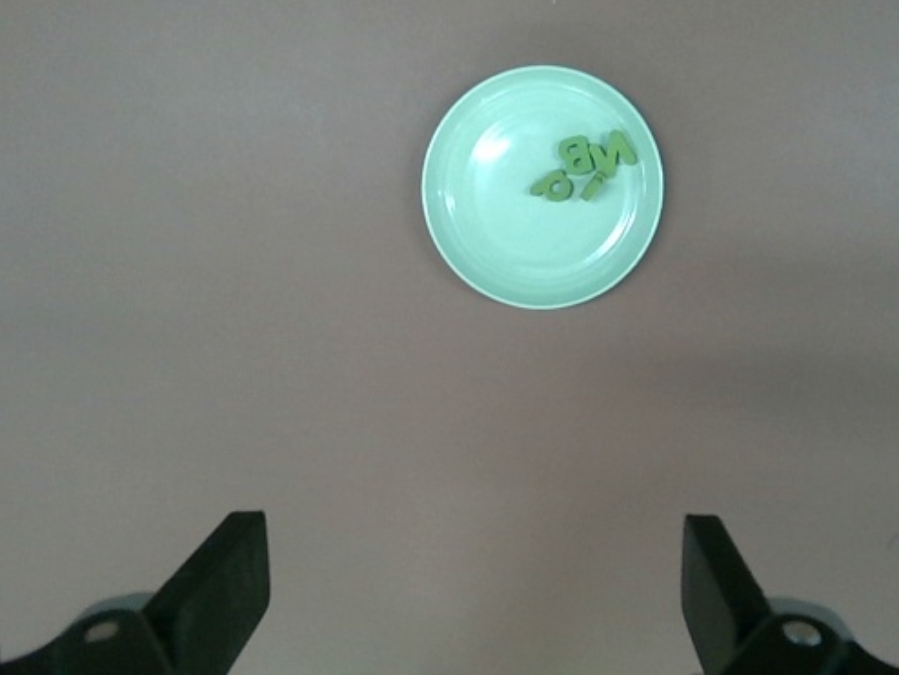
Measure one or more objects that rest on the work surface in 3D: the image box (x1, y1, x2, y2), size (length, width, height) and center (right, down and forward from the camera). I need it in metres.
mint green plate: [422, 65, 664, 309], [0.195, 0.195, 0.021], [0.077, -0.125, 0.586] m

